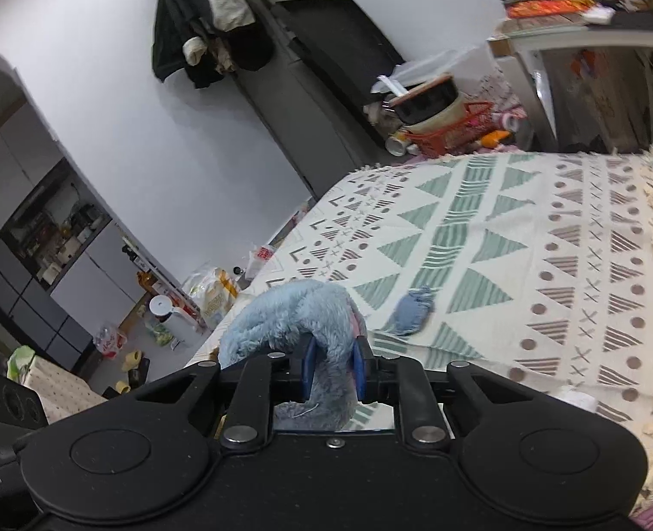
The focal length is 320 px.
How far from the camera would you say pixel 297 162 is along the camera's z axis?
174.1cm

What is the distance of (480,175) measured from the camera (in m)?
0.51

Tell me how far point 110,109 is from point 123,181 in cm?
35.0

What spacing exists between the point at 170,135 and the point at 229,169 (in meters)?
0.35

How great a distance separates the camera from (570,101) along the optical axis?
1.975 ft

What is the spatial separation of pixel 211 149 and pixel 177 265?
23.10 inches

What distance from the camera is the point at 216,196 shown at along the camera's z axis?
1.50 m

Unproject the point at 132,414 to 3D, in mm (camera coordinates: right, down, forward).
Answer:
(-43, 33, 56)

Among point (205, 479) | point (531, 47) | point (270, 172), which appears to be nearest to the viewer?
point (205, 479)

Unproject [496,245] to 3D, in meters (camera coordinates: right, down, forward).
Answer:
(0.221, -0.026, 0.379)

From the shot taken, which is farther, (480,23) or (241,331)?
(480,23)

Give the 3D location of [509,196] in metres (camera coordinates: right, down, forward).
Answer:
(0.278, -0.106, 0.425)

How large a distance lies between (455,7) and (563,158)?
0.62 metres

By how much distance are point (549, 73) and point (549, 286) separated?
2.419ft

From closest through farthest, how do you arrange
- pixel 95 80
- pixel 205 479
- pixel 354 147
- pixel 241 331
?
pixel 205 479
pixel 241 331
pixel 354 147
pixel 95 80

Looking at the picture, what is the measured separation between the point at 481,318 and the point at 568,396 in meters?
0.14

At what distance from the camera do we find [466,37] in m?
0.71

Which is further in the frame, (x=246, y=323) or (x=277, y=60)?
(x=277, y=60)

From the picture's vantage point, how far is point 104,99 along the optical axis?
1.04 meters

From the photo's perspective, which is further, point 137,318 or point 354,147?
point 137,318

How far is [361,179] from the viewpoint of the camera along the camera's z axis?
74.6cm

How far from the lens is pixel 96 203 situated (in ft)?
7.22

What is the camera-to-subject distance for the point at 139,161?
1.22 meters
